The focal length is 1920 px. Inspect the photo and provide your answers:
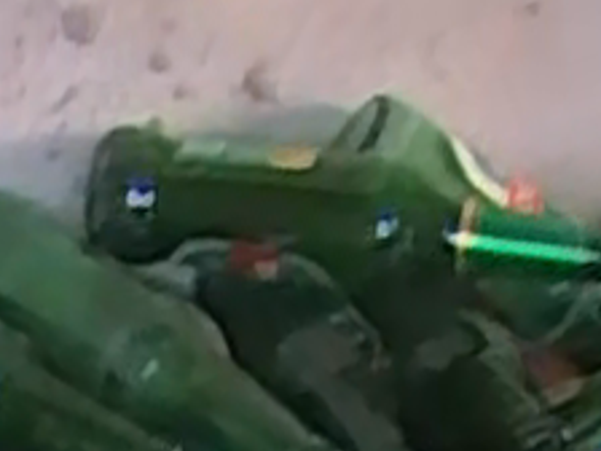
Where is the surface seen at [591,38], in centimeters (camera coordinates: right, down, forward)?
(15.8, -10.1, 104.4)

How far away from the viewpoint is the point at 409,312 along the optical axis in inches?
39.00

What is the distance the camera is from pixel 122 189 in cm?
94.5

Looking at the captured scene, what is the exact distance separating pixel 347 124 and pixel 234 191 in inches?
3.66

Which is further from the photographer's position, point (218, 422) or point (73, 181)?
point (73, 181)

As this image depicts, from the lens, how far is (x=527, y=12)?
102.5cm

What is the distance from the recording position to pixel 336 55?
3.307 ft

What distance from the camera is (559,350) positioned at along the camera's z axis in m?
1.011

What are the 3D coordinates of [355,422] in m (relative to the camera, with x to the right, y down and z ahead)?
(0.026, 0.095, 0.918)

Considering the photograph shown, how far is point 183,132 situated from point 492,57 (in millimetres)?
196

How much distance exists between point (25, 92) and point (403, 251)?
204 mm

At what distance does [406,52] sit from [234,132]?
0.117 m

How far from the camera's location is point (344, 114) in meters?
1.020

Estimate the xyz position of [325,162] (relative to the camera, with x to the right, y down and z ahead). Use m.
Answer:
(0.012, -0.031, 0.932)

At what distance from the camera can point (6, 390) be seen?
0.861 m

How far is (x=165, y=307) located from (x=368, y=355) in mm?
102

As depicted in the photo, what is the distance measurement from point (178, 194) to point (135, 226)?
1.05 inches

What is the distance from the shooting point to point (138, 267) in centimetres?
94.8

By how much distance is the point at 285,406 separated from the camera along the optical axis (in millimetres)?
869

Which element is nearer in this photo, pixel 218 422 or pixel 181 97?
pixel 218 422
